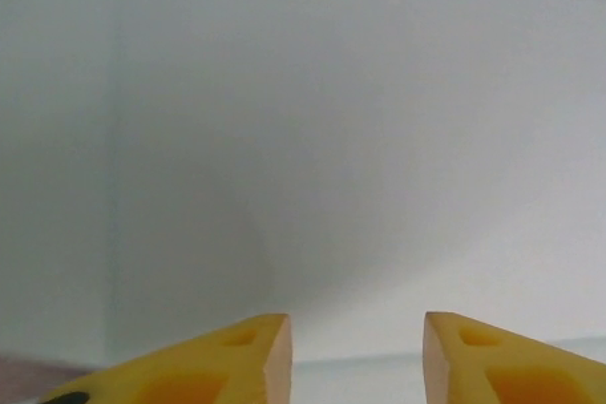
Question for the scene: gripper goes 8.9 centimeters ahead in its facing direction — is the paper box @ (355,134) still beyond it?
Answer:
Nope
